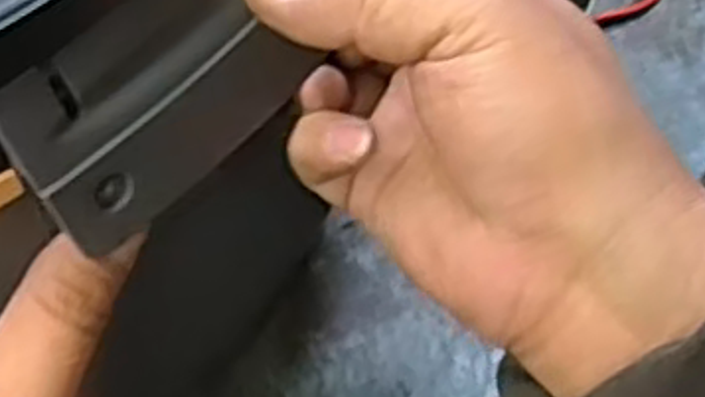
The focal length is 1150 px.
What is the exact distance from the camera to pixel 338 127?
322 mm

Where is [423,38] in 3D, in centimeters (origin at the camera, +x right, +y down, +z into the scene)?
(1.8, -4.1, 29.4)

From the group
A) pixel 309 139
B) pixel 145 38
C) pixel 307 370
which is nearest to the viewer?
pixel 145 38

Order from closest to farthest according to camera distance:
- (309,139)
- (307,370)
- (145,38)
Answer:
(145,38), (309,139), (307,370)

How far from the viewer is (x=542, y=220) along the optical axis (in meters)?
0.289

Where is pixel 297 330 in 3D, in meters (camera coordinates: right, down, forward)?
(-0.022, 0.053, 0.473)

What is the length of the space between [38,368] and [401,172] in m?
0.115

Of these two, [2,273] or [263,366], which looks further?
[263,366]

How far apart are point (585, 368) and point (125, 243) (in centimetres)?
12.4

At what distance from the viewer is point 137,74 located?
0.289m

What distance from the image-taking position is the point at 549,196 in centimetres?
28.6

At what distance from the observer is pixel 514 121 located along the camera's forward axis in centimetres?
28.4

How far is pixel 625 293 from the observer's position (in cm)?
28.8

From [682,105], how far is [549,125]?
266mm

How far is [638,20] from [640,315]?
0.298 meters

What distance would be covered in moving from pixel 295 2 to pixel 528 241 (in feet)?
0.281

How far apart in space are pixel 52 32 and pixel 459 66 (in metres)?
0.100

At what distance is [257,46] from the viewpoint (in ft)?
1.033

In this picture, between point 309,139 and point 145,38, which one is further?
point 309,139

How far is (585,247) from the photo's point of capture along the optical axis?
28.8 cm

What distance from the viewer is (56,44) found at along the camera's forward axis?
0.893ft

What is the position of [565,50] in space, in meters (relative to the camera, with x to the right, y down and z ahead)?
(0.054, -0.038, 0.289)
